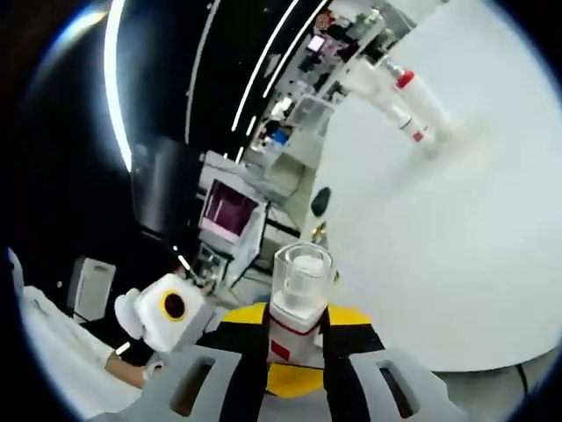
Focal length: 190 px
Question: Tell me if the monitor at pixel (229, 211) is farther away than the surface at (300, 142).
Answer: no

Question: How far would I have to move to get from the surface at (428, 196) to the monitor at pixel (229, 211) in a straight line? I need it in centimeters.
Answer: 74.2cm

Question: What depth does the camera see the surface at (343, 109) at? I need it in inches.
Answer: 33.6in

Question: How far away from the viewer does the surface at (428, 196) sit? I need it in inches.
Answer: 9.2in

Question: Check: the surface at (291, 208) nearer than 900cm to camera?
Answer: yes

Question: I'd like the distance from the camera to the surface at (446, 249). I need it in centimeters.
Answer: 17.4cm

